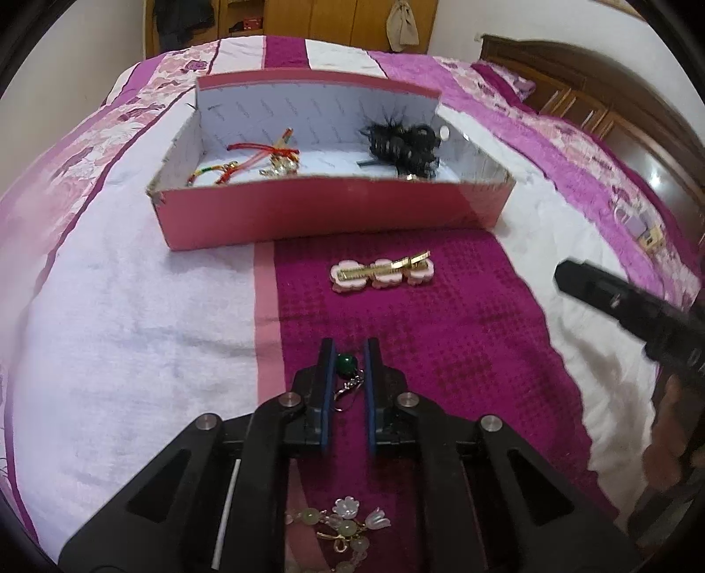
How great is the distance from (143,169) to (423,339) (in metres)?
0.301

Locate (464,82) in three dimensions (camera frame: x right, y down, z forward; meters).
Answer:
(0.561, -0.954, 0.953)

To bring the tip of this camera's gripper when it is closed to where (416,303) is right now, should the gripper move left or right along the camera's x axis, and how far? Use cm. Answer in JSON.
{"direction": "right", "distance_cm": 3.8}

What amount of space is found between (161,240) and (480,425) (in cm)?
19.7

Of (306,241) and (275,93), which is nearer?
(306,241)

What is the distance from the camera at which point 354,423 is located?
4.06 inches

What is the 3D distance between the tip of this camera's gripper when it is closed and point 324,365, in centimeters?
3.5

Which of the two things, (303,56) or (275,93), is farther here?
(303,56)

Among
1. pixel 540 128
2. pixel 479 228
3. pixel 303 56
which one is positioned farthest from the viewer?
pixel 303 56

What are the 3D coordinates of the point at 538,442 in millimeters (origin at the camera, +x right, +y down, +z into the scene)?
(102, 87, 99)

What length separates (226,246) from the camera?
0.156m

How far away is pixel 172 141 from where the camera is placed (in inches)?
5.87

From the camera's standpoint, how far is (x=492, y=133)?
45.5 cm

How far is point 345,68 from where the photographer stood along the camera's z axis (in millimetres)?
768

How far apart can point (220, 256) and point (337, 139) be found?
0.664 ft

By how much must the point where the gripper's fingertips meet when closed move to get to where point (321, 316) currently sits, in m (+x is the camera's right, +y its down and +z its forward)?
(-0.013, -0.017, 0.004)

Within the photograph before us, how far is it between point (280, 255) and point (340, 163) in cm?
13.3

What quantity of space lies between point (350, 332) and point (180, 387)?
0.086 meters

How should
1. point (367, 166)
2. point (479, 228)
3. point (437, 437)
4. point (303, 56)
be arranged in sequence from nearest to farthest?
point (437, 437)
point (479, 228)
point (367, 166)
point (303, 56)

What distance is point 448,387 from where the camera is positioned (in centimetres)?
11.7

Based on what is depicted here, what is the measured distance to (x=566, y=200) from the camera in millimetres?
324

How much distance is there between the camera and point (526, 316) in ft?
0.499

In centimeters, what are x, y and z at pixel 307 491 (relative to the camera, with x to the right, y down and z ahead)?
(-1.6, 8.4, 8.3)

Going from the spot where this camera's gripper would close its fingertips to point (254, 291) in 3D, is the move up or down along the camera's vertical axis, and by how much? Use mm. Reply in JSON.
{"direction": "up", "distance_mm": 29}

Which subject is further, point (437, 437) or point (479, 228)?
point (479, 228)

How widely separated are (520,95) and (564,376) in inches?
62.13

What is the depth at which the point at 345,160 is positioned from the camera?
0.248 m
